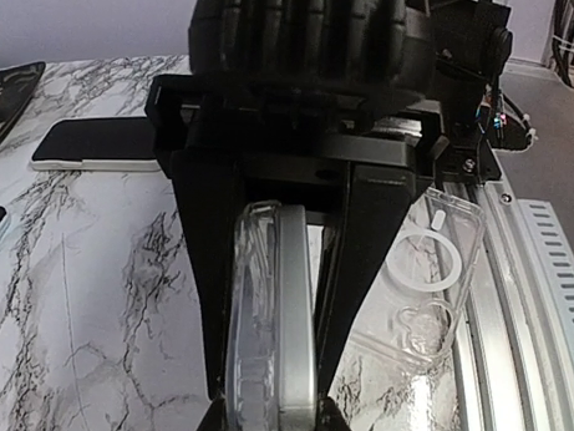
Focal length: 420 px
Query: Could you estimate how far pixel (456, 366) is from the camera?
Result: Its depth is about 9.4 inches.
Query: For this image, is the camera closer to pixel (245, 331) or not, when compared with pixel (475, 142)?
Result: yes
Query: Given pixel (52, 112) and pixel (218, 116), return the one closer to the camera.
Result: Pixel (218, 116) is closest.
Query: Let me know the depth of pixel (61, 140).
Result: About 14.9 inches.
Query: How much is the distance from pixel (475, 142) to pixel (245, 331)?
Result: Estimated: 14.1 inches.
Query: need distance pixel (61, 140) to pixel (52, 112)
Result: About 3.7 inches.
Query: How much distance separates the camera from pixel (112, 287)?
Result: 10.9 inches or so.
